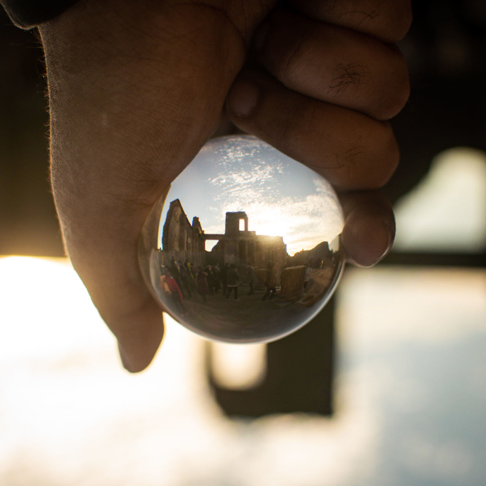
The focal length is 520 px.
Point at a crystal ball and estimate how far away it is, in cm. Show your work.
Location: (244, 243)
Opposite edges: (187, 328), (298, 163)
Size in the image = √((298 - 187)² + (328 - 163)²) = 199 px
True size ≈ 5.9 cm
Distance from the camera = focal length × true size / size in the image = 520 × 5.9 / 199 = 15.4 cm
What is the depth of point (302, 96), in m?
0.18
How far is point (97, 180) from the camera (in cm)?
16.9
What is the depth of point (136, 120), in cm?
16.2
